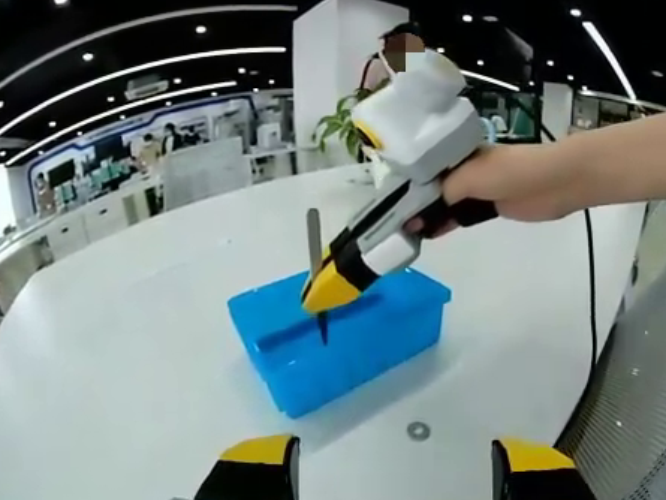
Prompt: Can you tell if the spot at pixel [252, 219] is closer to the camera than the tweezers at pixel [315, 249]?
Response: No.

